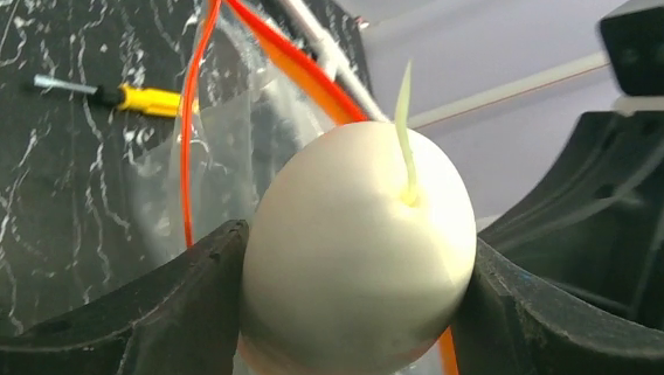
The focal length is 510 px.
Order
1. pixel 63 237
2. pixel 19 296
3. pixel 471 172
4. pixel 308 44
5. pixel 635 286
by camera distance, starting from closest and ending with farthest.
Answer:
pixel 635 286, pixel 19 296, pixel 63 237, pixel 308 44, pixel 471 172

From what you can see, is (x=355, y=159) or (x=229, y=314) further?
(x=229, y=314)

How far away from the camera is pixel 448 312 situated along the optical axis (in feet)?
0.37

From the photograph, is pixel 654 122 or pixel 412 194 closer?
pixel 412 194

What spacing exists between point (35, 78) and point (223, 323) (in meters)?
0.30

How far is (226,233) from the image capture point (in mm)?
134

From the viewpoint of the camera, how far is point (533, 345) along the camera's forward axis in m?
0.08

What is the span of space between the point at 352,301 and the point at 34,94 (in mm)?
330

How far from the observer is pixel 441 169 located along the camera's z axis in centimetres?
11.0

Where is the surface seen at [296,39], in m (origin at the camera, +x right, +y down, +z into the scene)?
(-0.050, -0.210, 0.711)

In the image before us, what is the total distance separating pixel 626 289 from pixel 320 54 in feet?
2.00

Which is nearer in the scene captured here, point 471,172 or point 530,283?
point 530,283

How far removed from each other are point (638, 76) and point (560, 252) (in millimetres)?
97

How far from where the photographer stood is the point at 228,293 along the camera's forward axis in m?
0.13

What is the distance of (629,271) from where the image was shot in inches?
7.15

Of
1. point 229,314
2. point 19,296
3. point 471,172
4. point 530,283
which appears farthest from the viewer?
point 471,172

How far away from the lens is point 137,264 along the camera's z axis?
1.261 feet

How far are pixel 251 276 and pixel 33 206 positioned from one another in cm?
27.0

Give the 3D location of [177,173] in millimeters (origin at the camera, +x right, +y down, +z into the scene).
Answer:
(-133, -12, 441)

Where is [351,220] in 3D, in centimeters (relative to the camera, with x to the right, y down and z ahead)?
(0.4, 0.7, 10.4)

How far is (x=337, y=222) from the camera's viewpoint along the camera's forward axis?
10.5 cm

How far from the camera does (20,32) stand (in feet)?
1.15

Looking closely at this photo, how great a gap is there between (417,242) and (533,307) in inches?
1.05
